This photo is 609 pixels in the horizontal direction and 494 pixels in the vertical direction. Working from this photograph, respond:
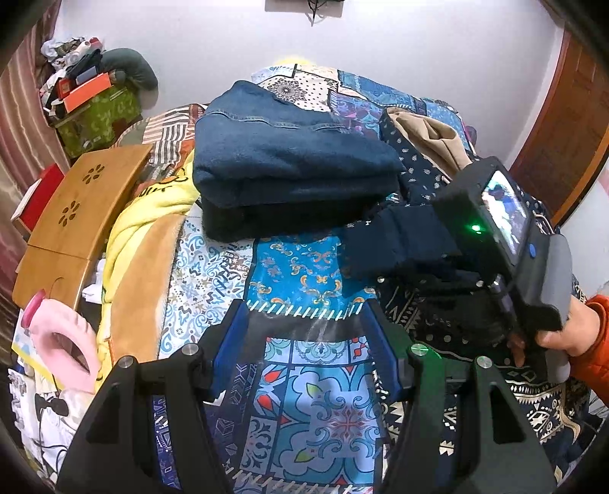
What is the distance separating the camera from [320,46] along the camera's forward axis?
0.965 m

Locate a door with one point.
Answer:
(563, 133)

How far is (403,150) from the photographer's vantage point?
363 millimetres

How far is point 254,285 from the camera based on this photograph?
27.2 centimetres

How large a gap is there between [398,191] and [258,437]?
1.135 feet

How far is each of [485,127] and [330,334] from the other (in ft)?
7.038

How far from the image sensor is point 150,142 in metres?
0.638

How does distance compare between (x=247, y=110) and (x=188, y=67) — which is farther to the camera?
(x=188, y=67)

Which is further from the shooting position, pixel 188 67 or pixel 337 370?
pixel 188 67

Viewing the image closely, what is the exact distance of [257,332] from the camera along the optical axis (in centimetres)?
24.4

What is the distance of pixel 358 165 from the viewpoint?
9.48 inches

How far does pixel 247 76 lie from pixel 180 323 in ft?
4.586

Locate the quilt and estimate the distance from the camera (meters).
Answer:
(316,403), 0.194 meters

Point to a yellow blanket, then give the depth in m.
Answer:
(144, 228), 0.247 m

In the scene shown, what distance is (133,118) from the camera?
3.234 feet

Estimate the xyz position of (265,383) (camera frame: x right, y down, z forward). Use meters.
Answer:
(-0.042, 0.145, 0.214)

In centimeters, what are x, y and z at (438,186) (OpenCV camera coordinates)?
(21.7, -9.7, 32.8)

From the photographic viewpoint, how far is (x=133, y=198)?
448 mm

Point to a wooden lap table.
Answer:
[79, 205]

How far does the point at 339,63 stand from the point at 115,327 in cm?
151.4
